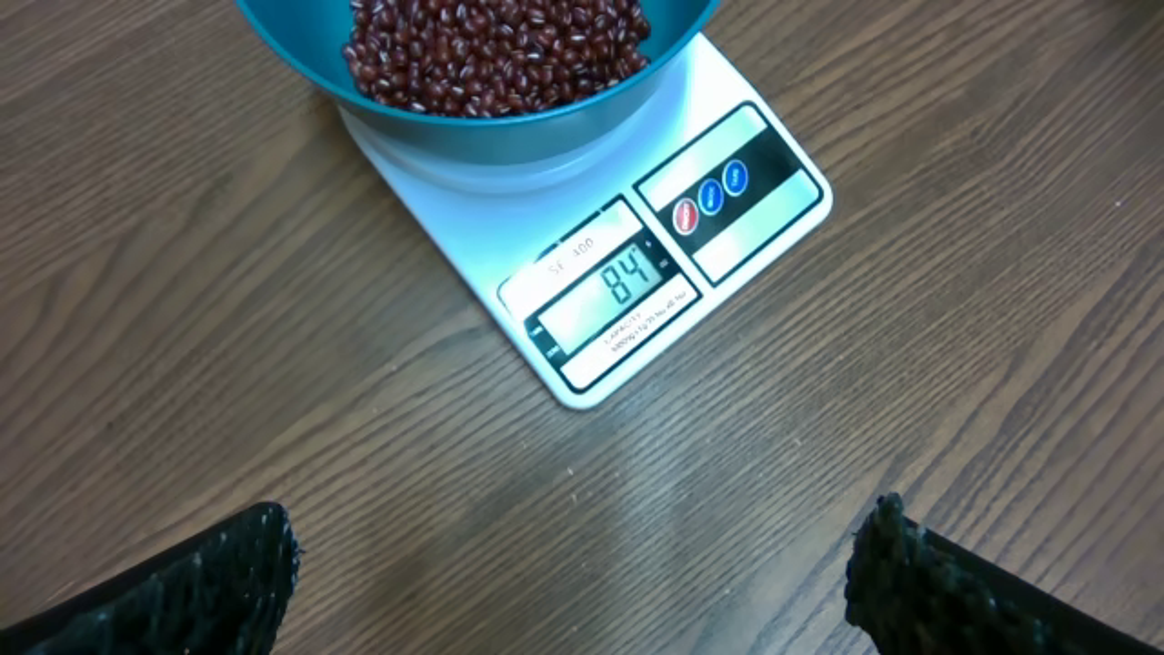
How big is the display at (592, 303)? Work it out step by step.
Physical size ≈ 5.2 cm
Edges: (551, 336), (649, 260)
Size in the image = √((649 − 551)² + (336 − 260)²) = 124 px
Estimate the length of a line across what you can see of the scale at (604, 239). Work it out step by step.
Physical size ≈ 15.0 cm
Edges: (457, 270), (724, 59)
Size in the image = √((724 − 457)² + (270 − 59)²) = 340 px
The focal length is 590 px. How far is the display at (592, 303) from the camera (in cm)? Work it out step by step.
Depth = focal length × physical size ÷ size in the image = 590 × 5.2 ÷ 124 = 24.7 cm
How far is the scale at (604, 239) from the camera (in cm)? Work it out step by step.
Depth = focal length × physical size ÷ size in the image = 590 × 15.0 ÷ 340 = 26.0 cm
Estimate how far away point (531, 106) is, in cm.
22.3
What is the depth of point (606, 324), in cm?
24.4
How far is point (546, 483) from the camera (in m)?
0.248
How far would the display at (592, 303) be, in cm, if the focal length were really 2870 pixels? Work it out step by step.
Depth = focal length × physical size ÷ size in the image = 2870 × 5.2 ÷ 124 = 120.4 cm
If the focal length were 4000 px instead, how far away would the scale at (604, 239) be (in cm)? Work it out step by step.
Depth = focal length × physical size ÷ size in the image = 4000 × 15.0 ÷ 340 = 176.5 cm
